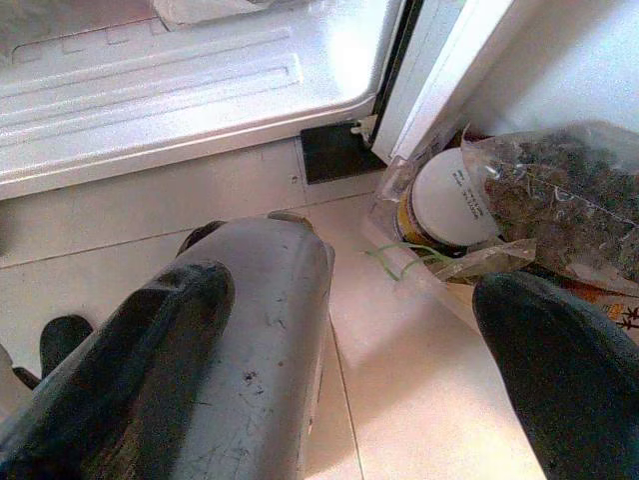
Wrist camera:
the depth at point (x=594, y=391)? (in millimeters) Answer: ~64 millimeters.
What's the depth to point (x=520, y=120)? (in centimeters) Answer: ~35.2 centimeters.
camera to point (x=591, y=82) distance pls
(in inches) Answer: ~10.6 inches.
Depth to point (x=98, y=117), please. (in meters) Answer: ~0.426 meters.
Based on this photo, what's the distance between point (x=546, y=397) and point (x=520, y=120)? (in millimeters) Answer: ~334 millimeters.
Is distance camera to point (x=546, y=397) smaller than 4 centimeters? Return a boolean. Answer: False
